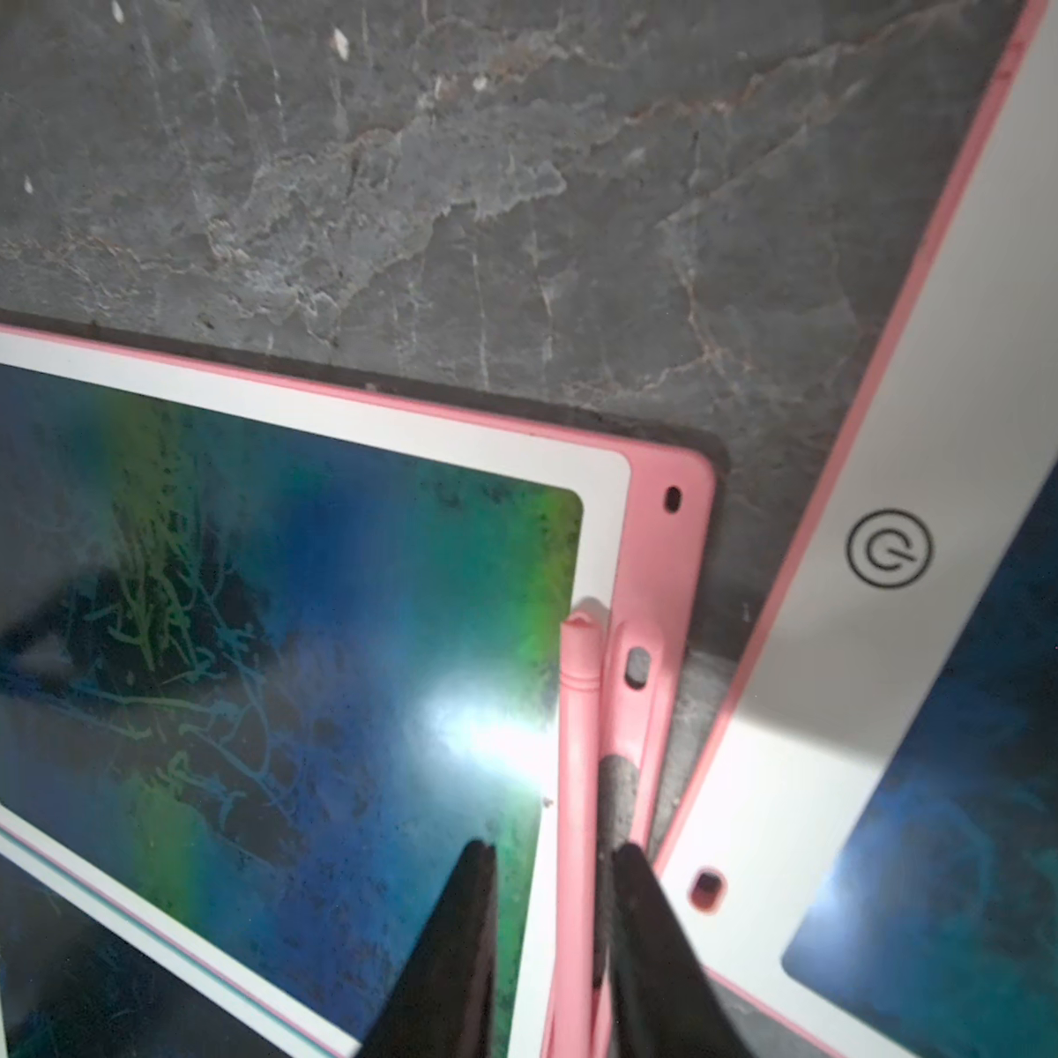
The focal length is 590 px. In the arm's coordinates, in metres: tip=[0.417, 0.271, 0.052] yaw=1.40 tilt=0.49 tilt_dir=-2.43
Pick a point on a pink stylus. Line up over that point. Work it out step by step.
Pink stylus: pixel (581, 629)
Where the gripper would land: (633, 756)
Error right in the picture ≈ -0.010 m
Error up in the picture ≈ 0.028 m
Picture right, in the arm's axes = (cos(yaw), sin(yaw)) = (cos(1.40), sin(1.40)) = (0.170, 0.985)
Picture up, in the arm's axes = (-sin(yaw), cos(yaw)) = (-0.985, 0.170)
Move = error right × picture right + error up × picture up = -0.010 × (0.170, 0.985) + 0.028 × (-0.985, 0.170) = (-0.029, -0.005) m
Target = tip + move = (0.417, 0.271) + (-0.029, -0.005) = (0.388, 0.266) m
Distance to move = √((-0.029)² + (-0.005)²) = 0.029 m
Lined up to begin with (within 0.02 m)? 0.029 ≥ 0.02, so no
